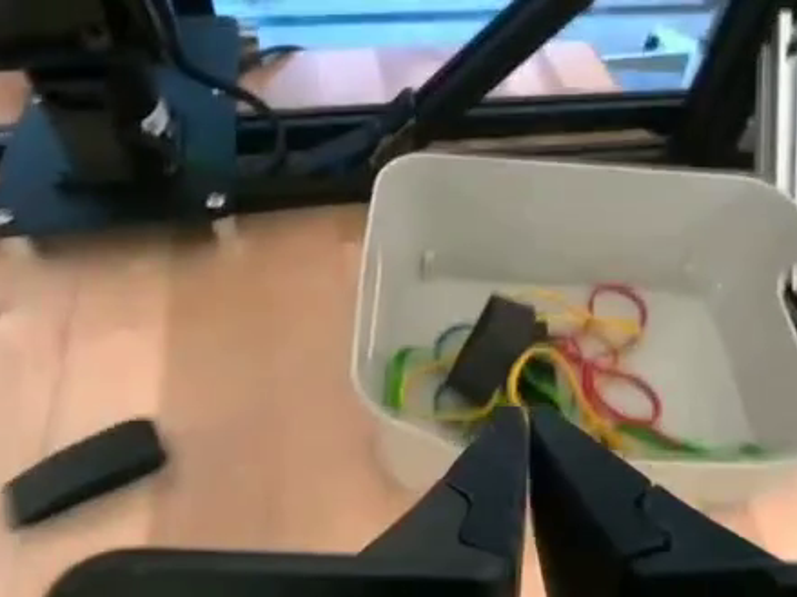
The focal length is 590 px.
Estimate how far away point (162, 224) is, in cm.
34.0
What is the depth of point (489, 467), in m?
0.079
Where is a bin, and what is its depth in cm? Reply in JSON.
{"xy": [612, 218], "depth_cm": 29.7}
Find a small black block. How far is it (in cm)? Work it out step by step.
Location: (82, 470)
Opposite edges: (69, 445), (93, 497)
Size in the image = √((93 − 69)² + (497 − 445)²) = 57 px
True size ≈ 2.4 cm
Distance = focal length × true size / size in the image = 590 × 2.4 / 57 = 24.8 cm
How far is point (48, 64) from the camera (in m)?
0.262
